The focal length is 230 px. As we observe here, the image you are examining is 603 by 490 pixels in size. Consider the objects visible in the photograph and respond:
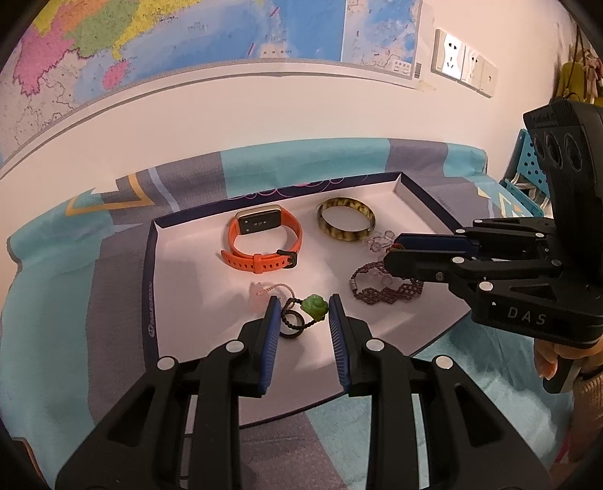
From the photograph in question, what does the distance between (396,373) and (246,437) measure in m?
0.11

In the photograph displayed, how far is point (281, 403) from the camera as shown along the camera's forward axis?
0.12 meters

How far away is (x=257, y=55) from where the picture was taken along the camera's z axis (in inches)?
7.76

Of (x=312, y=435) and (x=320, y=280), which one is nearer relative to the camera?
(x=312, y=435)

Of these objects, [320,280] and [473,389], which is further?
[320,280]

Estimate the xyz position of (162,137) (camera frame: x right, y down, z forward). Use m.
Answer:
(-0.169, -0.127, 0.220)

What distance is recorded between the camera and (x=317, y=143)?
297 millimetres

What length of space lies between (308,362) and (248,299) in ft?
0.21

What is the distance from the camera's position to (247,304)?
16.9 centimetres

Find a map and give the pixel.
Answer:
(151, 45)

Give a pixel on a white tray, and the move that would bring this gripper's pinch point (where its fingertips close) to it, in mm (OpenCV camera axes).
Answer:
(189,339), offset (-83, 36, 13)

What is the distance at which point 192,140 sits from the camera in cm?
23.9

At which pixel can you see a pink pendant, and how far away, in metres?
[260, 298], 0.171 metres

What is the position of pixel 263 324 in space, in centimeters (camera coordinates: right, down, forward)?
(-1.7, 3.5, 9.6)

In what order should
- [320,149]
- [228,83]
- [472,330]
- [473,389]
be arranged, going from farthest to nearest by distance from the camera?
1. [320,149]
2. [228,83]
3. [472,330]
4. [473,389]

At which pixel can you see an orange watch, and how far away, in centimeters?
[264,241], 21.5 centimeters

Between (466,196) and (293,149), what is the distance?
0.29 meters

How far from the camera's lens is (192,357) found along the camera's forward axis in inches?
5.31

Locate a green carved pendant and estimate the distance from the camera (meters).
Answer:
(316, 307), 0.120 meters

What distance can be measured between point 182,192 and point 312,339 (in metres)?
0.23

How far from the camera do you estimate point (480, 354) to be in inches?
5.51

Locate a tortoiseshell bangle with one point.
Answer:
[347, 222]

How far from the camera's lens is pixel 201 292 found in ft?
0.57
